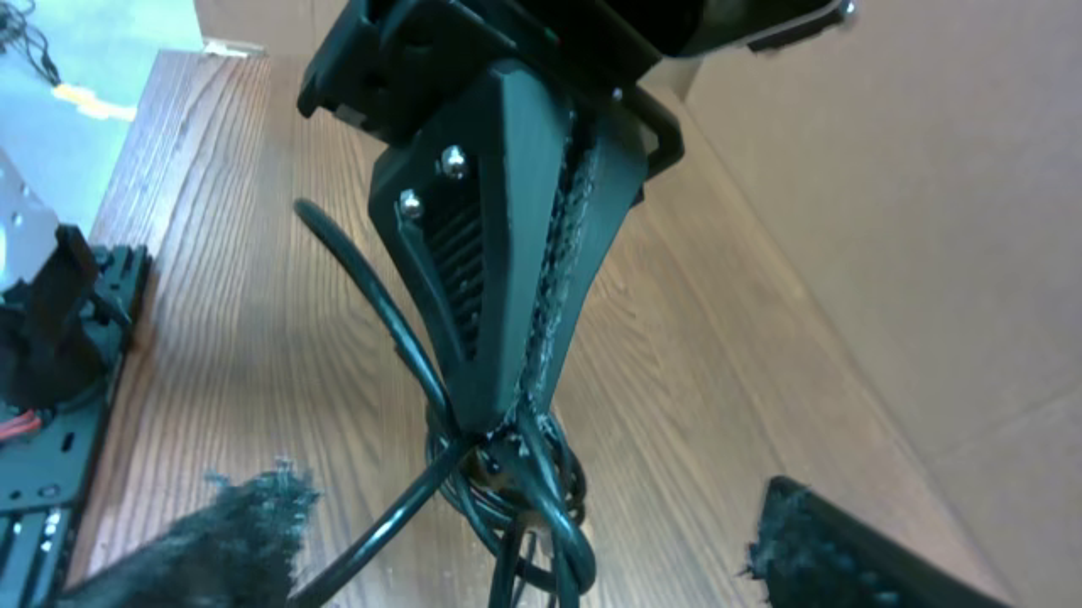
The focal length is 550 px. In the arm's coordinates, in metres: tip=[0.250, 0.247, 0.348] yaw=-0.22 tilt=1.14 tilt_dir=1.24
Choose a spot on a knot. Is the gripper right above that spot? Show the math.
Knot: at (514, 482)
Where the gripper would land: below the image
Error right in the image ≈ 0.000 m
Error up in the image ≈ 0.013 m
Image right, in the arm's axes = (cos(yaw), sin(yaw)) = (cos(-0.22), sin(-0.22)) = (0.976, -0.218)
Image up, in the arm's axes = (-sin(yaw), cos(yaw)) = (0.218, 0.976)
Move = error right × image right + error up × image up = 0.000 × (0.976, -0.218) + 0.013 × (0.218, 0.976) = (0.003, 0.013) m
New position = tip + move = (0.250, 0.247) + (0.003, 0.013) = (0.253, 0.260) m
Length of the move = √(0.003² + 0.013²) = 0.013 m
Lined up (within 0.02 m)? 0.013 < 0.02, so yes
